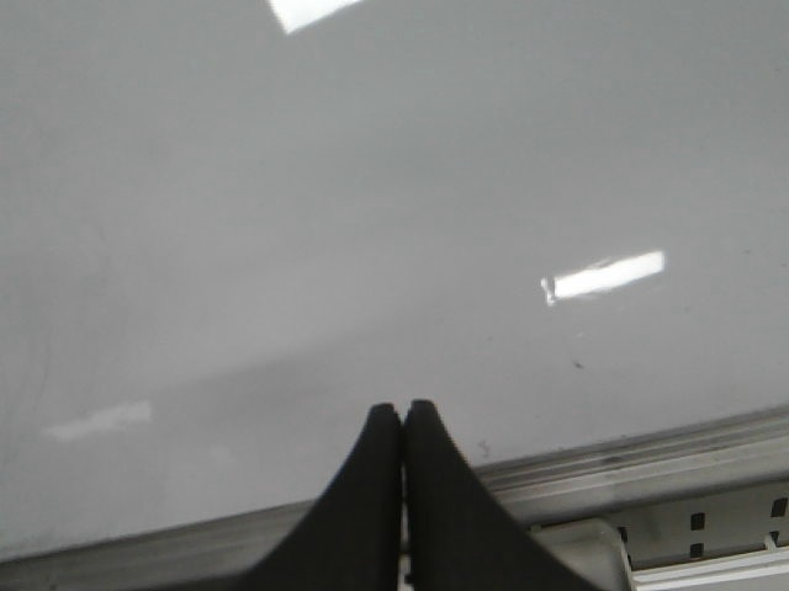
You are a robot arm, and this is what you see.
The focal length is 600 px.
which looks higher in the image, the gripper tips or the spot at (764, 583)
The gripper tips.

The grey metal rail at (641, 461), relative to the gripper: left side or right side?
Right.

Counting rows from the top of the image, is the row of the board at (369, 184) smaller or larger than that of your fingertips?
Smaller.

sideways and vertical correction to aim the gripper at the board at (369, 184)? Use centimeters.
0.9 cm to the left; 3.3 cm up.

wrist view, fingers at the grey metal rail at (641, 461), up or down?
Down.

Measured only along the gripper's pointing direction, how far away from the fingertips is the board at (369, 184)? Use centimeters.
9.1 cm.

